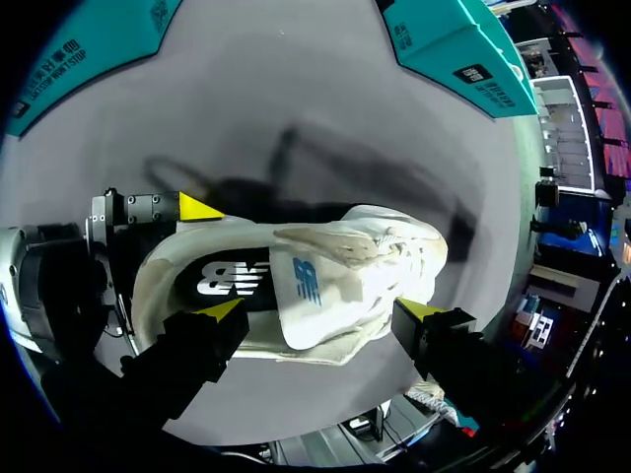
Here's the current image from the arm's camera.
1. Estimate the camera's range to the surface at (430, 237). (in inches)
7.3 inches.
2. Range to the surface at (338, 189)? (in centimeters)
21.1 centimeters.
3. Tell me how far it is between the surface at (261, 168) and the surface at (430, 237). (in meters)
0.174 meters.
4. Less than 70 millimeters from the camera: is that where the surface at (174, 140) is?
No.
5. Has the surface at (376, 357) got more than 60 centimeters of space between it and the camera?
No.
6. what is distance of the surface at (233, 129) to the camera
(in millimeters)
166 millimeters.
